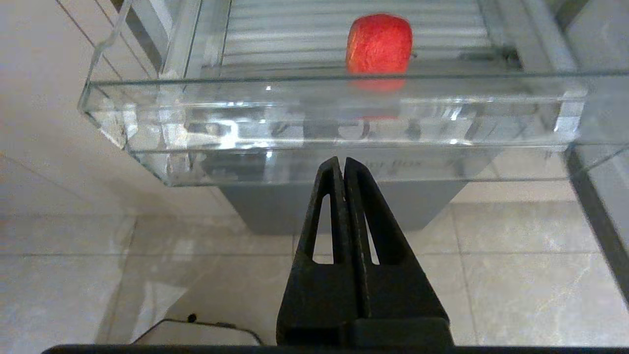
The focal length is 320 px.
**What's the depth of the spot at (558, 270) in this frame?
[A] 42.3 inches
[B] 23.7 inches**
[A] 42.3 inches

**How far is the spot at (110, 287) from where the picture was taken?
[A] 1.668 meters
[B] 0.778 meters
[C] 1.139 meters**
[C] 1.139 meters

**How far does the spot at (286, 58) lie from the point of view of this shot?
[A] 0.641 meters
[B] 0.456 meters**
[B] 0.456 meters

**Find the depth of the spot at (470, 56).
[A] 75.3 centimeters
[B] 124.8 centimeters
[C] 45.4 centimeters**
[C] 45.4 centimeters

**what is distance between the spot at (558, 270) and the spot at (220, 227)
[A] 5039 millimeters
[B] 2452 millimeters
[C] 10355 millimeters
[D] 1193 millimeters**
[D] 1193 millimeters

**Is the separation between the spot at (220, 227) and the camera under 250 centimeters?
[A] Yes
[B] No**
[A] Yes

